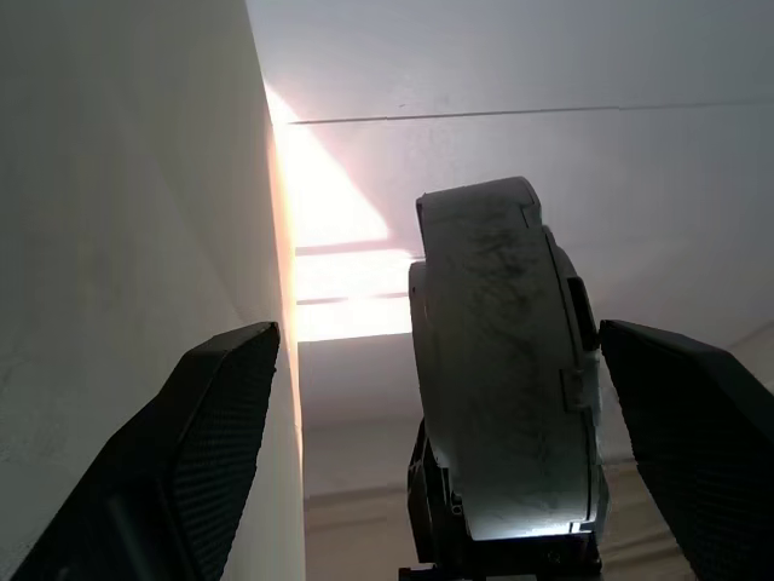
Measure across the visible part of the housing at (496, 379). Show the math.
True size ≈ 3.6 cm
Opposite edges: (419, 377), (598, 383)
Apparent size = √((598 - 419)² + (383 - 377)²) = 179 px
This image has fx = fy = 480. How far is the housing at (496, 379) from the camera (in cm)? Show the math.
Depth = focal length × true size / apparent size = 480 × 3.6 / 179 = 9.7 cm
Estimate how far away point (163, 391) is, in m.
0.071
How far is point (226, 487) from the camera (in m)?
0.074
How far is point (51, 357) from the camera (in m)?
0.143
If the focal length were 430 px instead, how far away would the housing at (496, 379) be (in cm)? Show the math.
Depth = focal length × true size / apparent size = 430 × 3.6 / 179 = 8.6 cm
